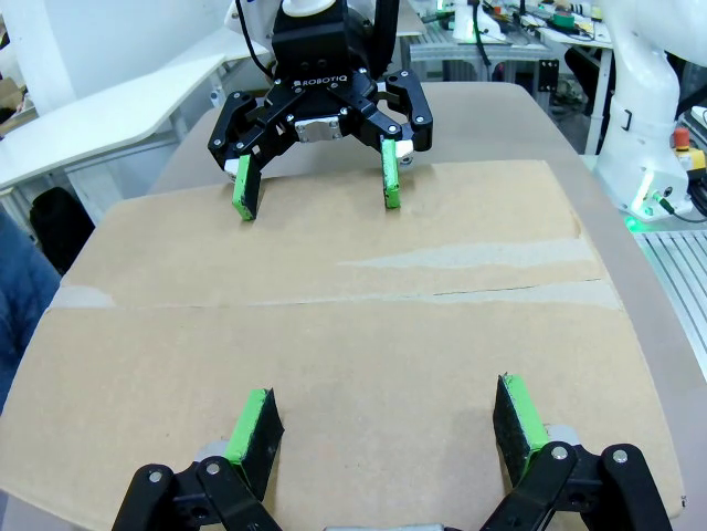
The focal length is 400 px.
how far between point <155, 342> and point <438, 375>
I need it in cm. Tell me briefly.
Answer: A string stretched from point <155, 342> to point <438, 375> would measure 14.2 cm.
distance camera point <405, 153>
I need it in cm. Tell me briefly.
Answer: Point <405, 153> is at a depth of 24.0 cm.
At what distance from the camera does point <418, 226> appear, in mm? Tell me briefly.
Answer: From the lens, point <418, 226> is about 229 mm away.
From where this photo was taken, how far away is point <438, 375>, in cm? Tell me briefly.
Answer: Seen from the camera, point <438, 375> lies at a depth of 15.8 cm.
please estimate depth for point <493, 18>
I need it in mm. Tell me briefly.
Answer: Point <493, 18> lies at roughly 1502 mm from the camera.
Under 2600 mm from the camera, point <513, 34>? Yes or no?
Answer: yes
